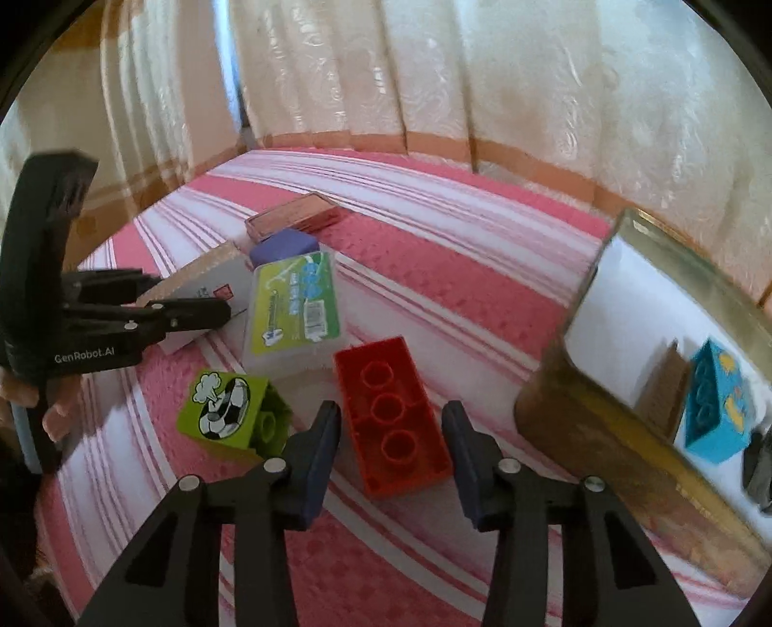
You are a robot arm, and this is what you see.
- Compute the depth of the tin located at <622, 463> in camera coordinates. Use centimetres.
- 7.5 cm from the camera.
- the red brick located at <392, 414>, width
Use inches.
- Around 1.2 in across.
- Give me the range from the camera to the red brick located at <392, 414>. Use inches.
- Its depth is about 4.4 in.
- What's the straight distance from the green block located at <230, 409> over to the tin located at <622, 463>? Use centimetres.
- The distance is about 15.0 cm.
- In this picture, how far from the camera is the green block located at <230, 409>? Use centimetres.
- Close to 10.0 cm.
